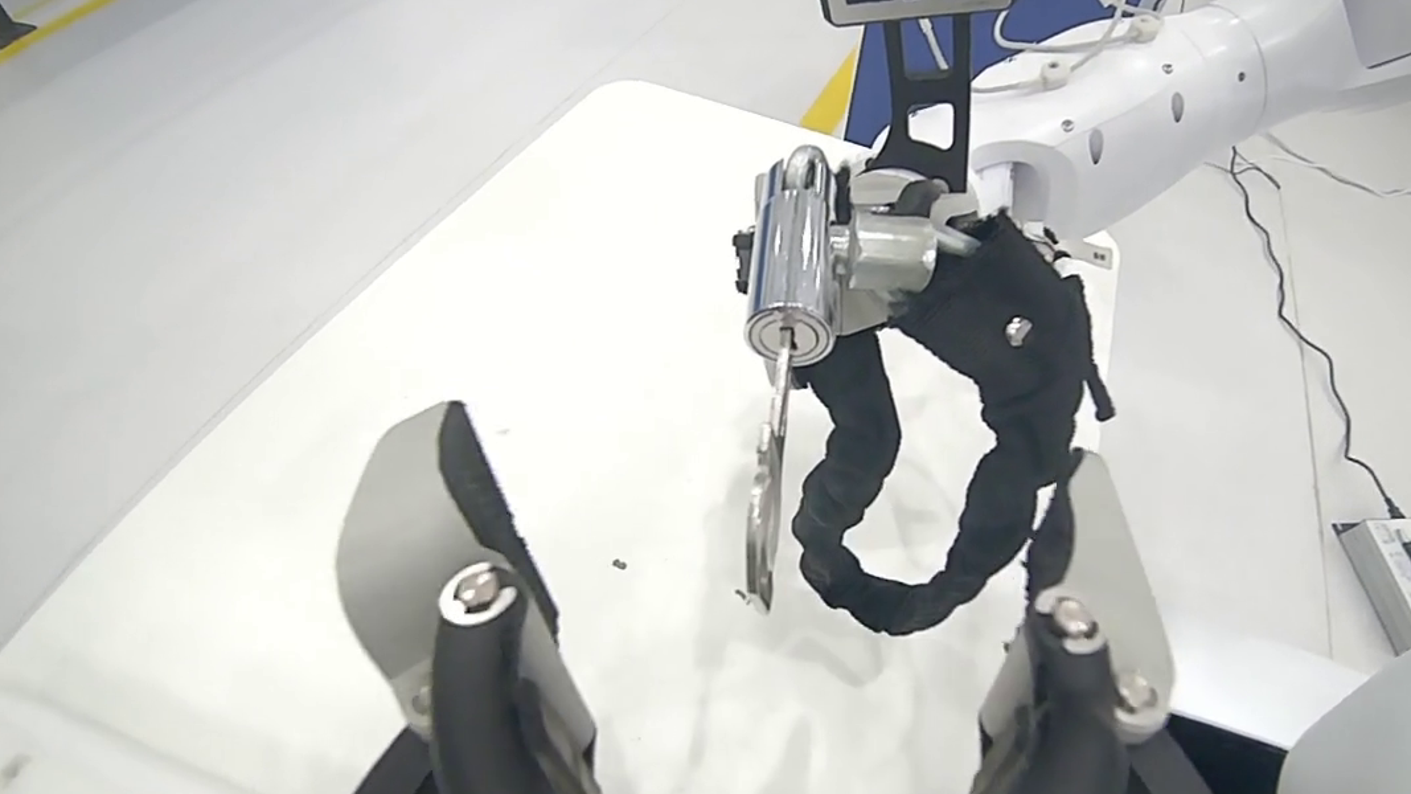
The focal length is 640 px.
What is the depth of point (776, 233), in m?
0.135
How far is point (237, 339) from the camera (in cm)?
121.0
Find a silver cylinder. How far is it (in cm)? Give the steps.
Location: (791, 278)
Edges: (752, 251), (831, 258)
Size in pixels = √((831 - 752)² + (258 - 251)²) = 79 px
Actual size ≈ 1.7 cm
Depth = focal length · actual size / size in pixels = 640 · 1.7 / 79 = 13.8 cm
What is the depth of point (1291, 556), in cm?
118.1
